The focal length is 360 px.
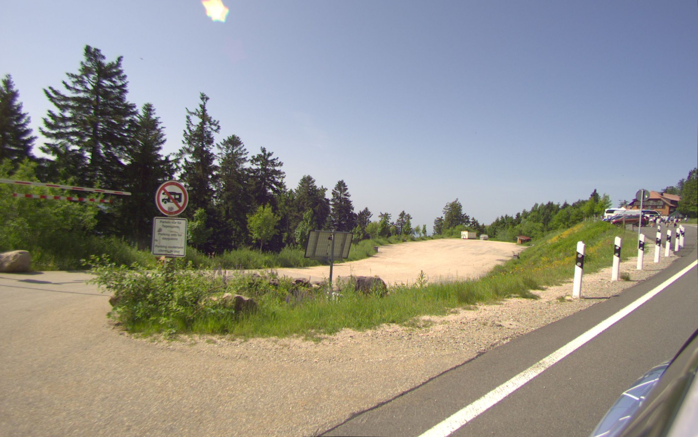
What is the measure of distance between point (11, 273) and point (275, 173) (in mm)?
56822

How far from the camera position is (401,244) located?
77248mm

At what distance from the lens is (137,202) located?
139 feet

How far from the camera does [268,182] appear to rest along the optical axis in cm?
6489

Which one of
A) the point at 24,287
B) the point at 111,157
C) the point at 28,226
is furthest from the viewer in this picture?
the point at 111,157

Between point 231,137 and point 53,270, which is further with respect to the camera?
point 231,137

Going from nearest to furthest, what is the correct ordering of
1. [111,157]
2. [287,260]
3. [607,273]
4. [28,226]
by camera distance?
[607,273], [28,226], [287,260], [111,157]

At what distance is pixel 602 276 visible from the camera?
921cm

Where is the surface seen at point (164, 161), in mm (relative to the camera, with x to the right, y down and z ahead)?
(-20412, -5744, 41014)

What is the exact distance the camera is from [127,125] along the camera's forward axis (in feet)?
137

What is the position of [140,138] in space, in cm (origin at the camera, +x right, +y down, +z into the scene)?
(-2678, -961, 4735)

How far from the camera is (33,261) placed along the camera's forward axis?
42.3 ft

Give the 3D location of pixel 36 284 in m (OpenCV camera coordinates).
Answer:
(-8.53, 1.85, 9.98)

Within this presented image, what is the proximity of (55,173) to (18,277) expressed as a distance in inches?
1252

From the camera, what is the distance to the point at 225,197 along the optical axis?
211 ft

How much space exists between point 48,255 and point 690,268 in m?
21.1

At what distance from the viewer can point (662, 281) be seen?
8.35 metres

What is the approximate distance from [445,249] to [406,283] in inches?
1844

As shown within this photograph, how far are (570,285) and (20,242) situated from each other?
17.7m

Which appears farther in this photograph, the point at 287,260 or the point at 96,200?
the point at 287,260

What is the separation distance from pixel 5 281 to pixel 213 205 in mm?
47567

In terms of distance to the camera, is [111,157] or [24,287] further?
[111,157]

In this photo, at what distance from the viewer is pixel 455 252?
219 feet
